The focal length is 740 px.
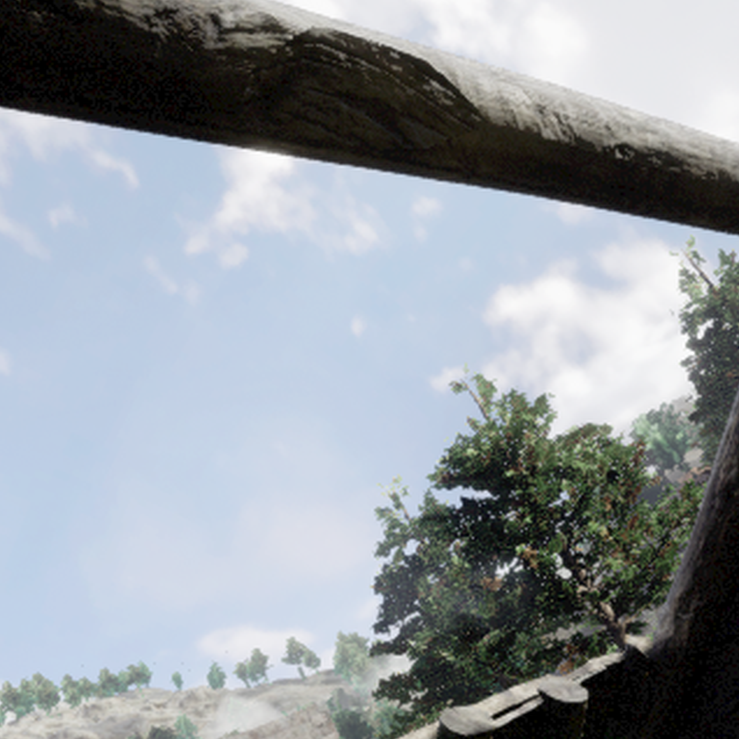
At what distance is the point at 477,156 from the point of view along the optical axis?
9.33 feet

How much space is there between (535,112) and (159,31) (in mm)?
1401

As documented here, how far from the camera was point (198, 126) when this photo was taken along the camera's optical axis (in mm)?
2391

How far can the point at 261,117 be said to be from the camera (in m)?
2.46

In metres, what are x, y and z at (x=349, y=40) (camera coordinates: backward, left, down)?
(-2.54, 0.04, -1.03)

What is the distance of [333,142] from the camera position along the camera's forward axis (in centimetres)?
260

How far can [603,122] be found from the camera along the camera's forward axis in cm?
311

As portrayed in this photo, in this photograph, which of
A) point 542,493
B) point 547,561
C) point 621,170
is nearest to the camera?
point 621,170

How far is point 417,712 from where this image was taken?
19750 millimetres

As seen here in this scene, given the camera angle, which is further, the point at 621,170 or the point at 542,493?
the point at 542,493

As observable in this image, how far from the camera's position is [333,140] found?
2596mm

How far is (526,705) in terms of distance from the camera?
411 cm

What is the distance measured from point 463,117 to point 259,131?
2.45ft

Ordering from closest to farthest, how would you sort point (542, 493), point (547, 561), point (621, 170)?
point (621, 170), point (547, 561), point (542, 493)

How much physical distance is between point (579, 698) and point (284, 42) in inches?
145

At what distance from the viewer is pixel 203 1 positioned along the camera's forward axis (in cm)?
225

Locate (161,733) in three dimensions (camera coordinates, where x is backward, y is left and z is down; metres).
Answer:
(-56.99, 16.00, 28.54)

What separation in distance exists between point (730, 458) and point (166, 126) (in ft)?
12.0

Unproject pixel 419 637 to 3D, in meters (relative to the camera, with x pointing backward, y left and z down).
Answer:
(-17.71, -1.29, 6.68)

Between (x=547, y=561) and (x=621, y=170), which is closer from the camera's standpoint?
(x=621, y=170)

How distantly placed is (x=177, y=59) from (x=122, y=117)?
233 millimetres

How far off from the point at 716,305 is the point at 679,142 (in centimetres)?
1716
